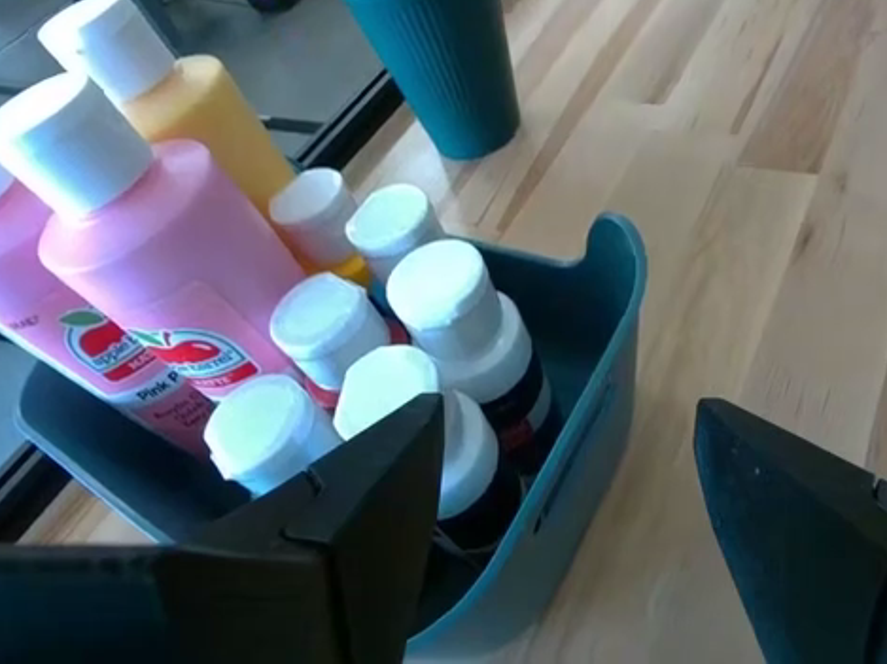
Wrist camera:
Euclidean distance to the yellow bottle located at [178, 97] from fingertips = 16.2 cm
the teal bin located at [577, 297] left/right of gripper = Right
forward distance from the fingertips along the gripper's axis to the teal bin located at [577, 297] = 11.8 cm
measured fingertip distance to the pink bottle located at [161, 244] = 10.9 cm
